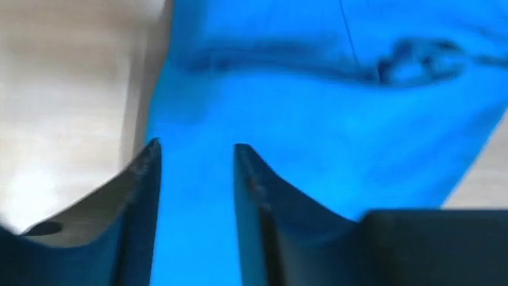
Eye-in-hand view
Could you estimate how far the blue cloth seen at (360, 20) is from the fingertips of the gripper in cm? Answer in JSON. Answer: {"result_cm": 8.2}
